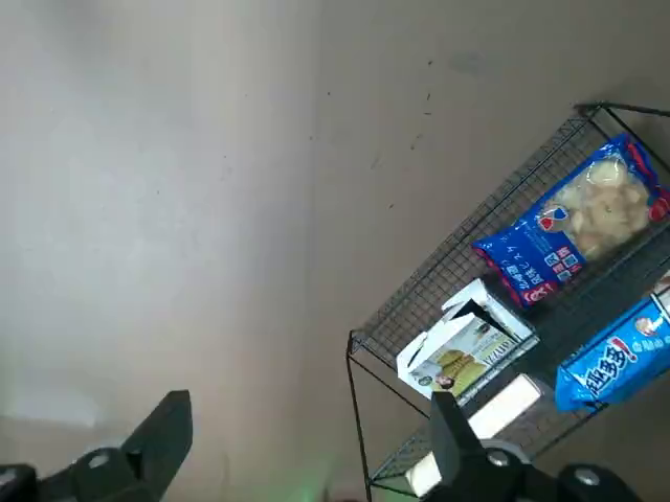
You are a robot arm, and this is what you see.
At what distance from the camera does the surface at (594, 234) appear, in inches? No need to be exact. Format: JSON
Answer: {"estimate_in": 18}
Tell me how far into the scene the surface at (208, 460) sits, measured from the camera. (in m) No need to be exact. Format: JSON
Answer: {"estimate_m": 0.67}
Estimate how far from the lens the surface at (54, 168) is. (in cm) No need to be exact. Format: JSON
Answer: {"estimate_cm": 56}
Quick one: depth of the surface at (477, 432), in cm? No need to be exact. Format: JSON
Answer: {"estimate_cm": 37}
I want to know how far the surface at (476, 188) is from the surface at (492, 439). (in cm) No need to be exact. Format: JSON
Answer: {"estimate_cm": 28}
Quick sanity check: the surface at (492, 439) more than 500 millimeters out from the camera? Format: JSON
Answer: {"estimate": false}
